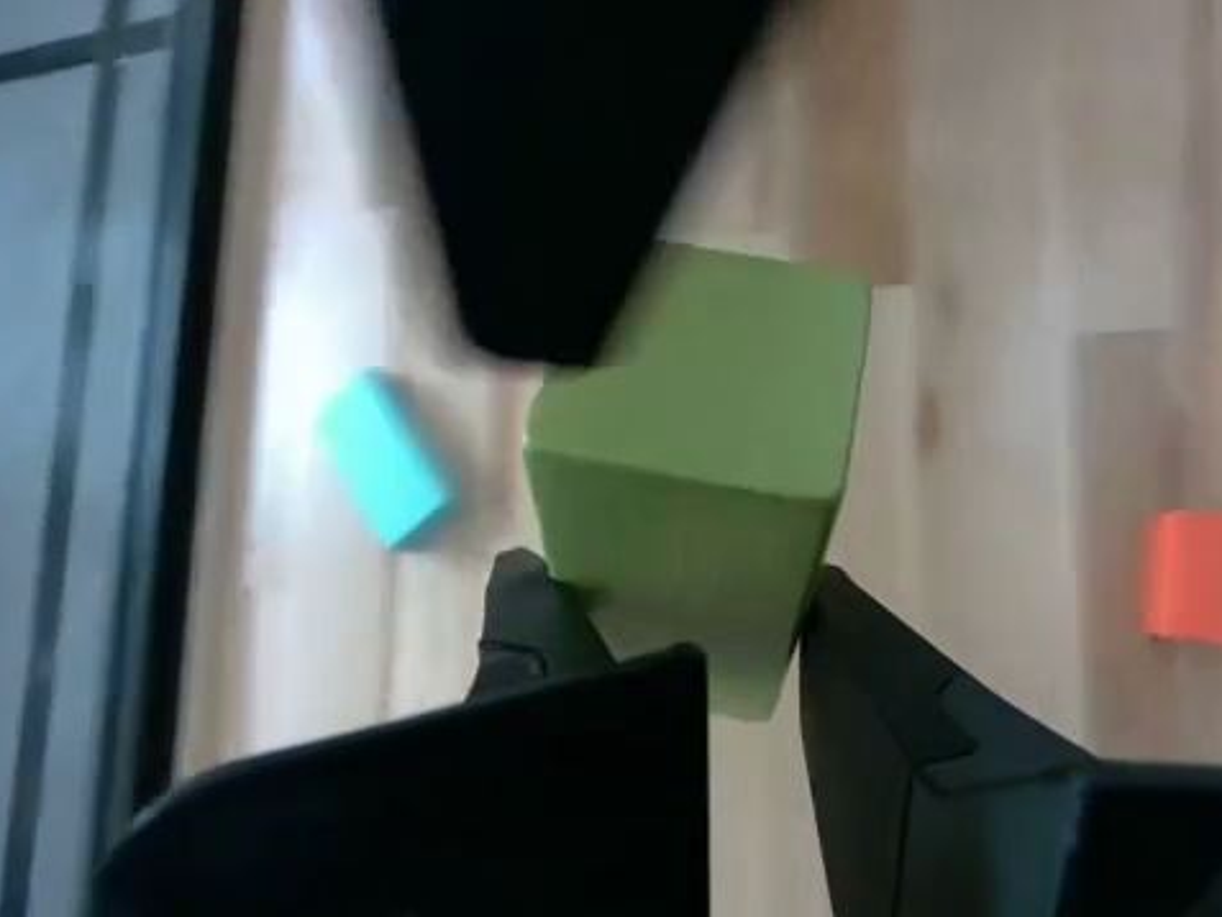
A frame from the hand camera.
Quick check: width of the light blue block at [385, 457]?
about 1.3 in
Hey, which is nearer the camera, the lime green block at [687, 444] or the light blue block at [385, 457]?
the lime green block
